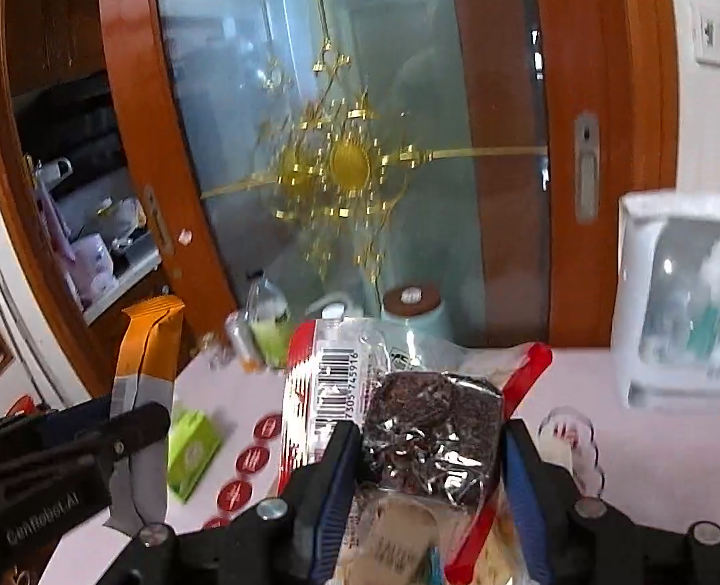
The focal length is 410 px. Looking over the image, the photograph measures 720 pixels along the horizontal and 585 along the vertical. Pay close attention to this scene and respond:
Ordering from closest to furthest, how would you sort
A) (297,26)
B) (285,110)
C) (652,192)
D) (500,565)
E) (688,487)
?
(500,565) → (688,487) → (652,192) → (297,26) → (285,110)

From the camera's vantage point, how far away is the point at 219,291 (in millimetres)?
801

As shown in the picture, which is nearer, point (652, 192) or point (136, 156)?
point (652, 192)

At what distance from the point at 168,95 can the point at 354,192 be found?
0.395 metres

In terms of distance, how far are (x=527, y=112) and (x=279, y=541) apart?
0.576 metres

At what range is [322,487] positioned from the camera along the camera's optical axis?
86 mm

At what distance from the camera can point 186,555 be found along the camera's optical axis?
67mm

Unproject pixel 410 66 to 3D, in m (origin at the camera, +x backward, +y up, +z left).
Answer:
(-0.516, 0.323, -0.060)

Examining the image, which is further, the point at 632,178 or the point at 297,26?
the point at 297,26

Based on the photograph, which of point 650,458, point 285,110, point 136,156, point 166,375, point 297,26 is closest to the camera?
point 166,375

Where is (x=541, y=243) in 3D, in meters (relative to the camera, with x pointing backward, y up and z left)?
(-0.583, 0.079, -0.277)

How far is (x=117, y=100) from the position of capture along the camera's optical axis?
661mm

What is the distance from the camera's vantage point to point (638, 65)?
0.374 metres

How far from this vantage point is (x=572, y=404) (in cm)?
50.7

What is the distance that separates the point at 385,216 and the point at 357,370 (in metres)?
0.517

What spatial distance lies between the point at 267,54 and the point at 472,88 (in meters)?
0.320

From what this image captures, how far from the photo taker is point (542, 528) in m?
0.065

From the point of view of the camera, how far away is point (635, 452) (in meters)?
0.403

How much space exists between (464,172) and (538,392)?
345 millimetres

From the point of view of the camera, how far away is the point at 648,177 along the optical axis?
44.1 cm

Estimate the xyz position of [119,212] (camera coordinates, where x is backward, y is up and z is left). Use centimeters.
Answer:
(-153.4, 35.5, 105.8)

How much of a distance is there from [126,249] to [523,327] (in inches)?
60.58
